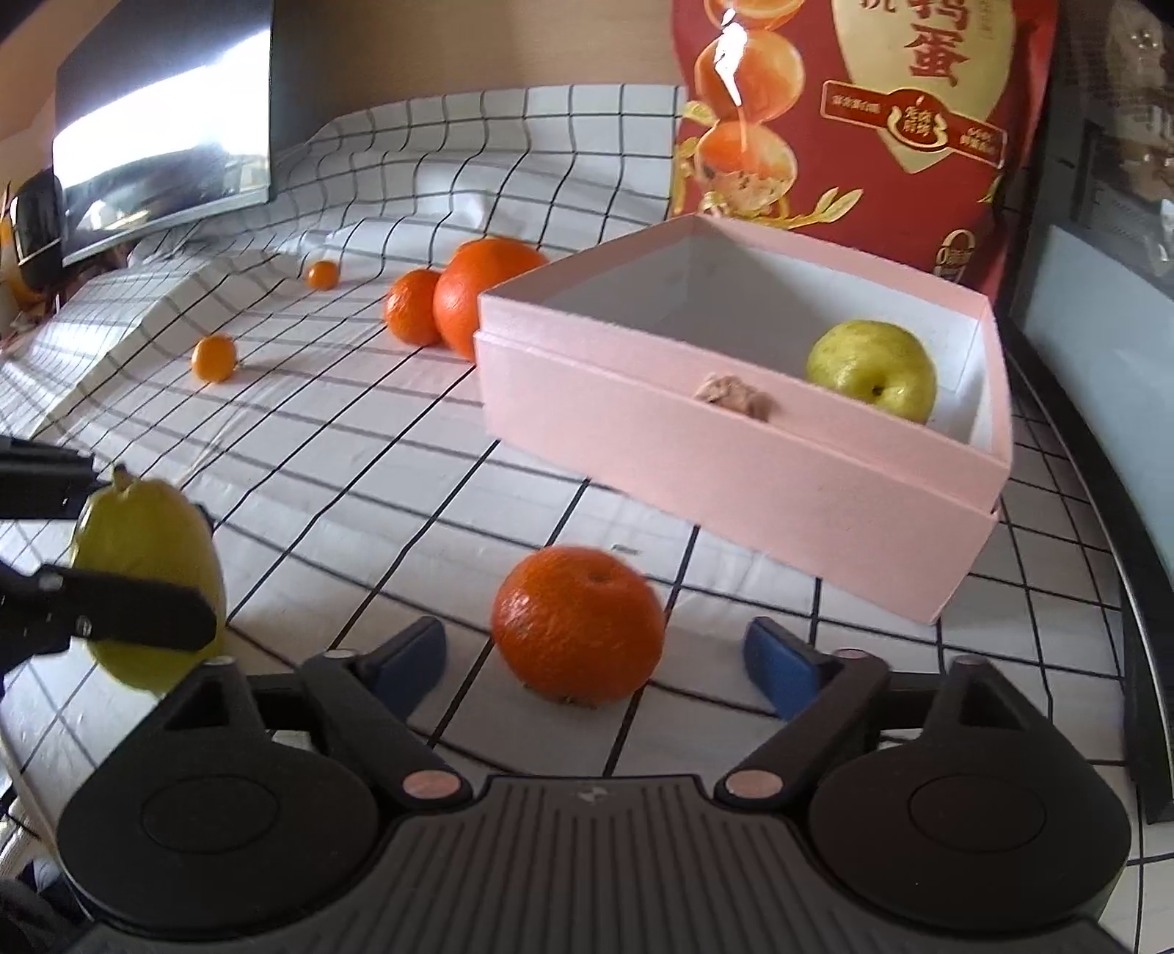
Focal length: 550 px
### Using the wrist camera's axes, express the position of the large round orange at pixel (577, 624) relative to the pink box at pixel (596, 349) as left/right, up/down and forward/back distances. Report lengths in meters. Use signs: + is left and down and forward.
(0.005, 0.081, -0.059)

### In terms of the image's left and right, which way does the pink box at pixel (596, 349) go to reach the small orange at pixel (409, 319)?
left

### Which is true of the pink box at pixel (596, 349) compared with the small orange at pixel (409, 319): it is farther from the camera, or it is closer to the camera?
closer

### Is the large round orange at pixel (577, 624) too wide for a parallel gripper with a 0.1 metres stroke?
no

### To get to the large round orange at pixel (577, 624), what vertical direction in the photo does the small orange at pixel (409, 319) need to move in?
down

